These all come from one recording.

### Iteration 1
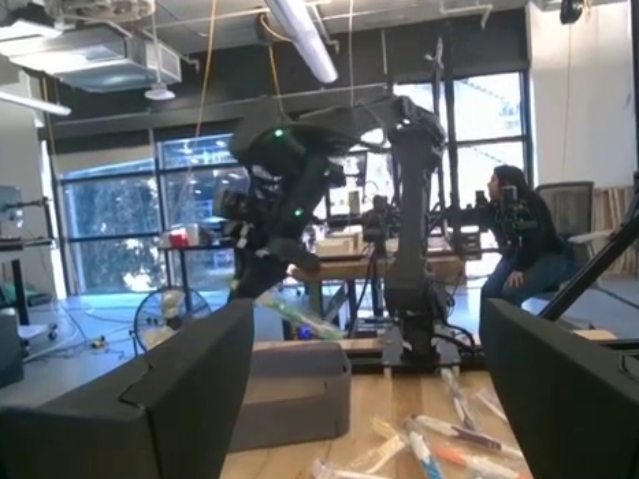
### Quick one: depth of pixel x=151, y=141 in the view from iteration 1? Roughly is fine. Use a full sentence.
Measured from the camera, pixel x=151, y=141 in the view from iteration 1 is 16 ft away.

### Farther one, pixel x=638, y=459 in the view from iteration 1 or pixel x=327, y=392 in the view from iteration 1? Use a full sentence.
Of pixel x=638, y=459 in the view from iteration 1 and pixel x=327, y=392 in the view from iteration 1, the one with the larger depth is pixel x=327, y=392 in the view from iteration 1.


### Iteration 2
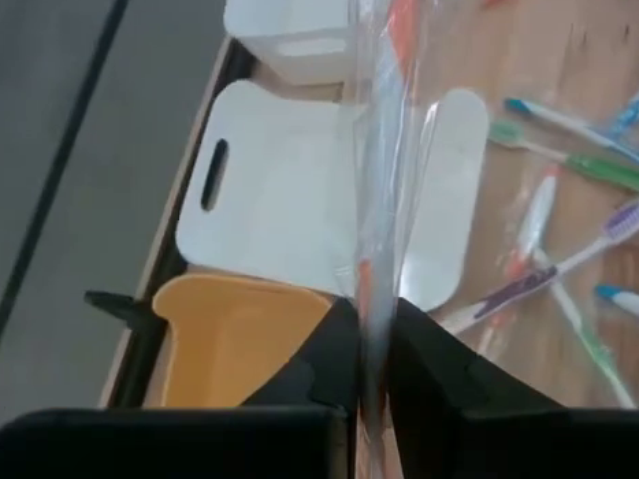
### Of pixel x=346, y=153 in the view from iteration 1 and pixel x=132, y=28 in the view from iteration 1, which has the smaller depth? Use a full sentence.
From the camera's viewpoint, the closer of pixel x=346, y=153 in the view from iteration 1 and pixel x=132, y=28 in the view from iteration 1 is pixel x=346, y=153 in the view from iteration 1.

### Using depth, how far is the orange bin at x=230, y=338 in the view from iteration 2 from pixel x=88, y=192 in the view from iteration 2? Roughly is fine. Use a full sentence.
The real-world distance between the orange bin at x=230, y=338 in the view from iteration 2 and pixel x=88, y=192 in the view from iteration 2 is approximately 5 ft.


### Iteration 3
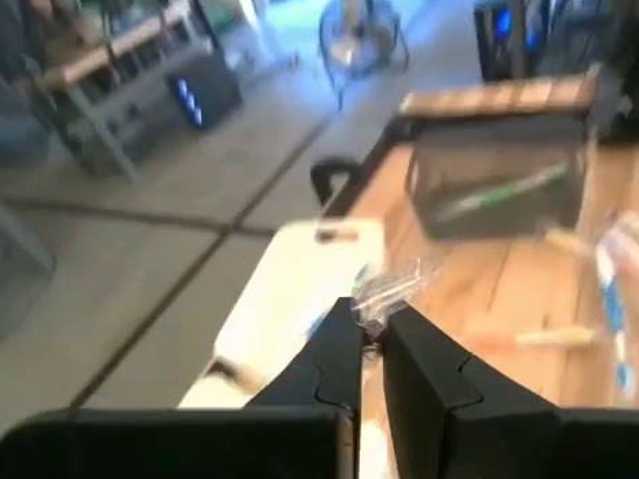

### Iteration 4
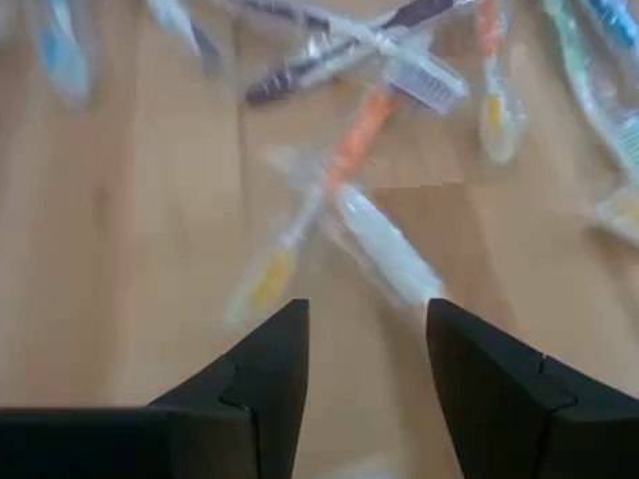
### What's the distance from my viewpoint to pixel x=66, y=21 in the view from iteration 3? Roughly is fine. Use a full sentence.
Pixel x=66, y=21 in the view from iteration 3 lies at roughly 11 ft from the camera.

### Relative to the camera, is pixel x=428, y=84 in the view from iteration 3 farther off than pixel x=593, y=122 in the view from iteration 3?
yes

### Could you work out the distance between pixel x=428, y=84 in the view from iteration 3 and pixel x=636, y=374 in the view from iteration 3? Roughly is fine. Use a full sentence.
A straight line from pixel x=428, y=84 in the view from iteration 3 to pixel x=636, y=374 in the view from iteration 3 would be 9 ft long.

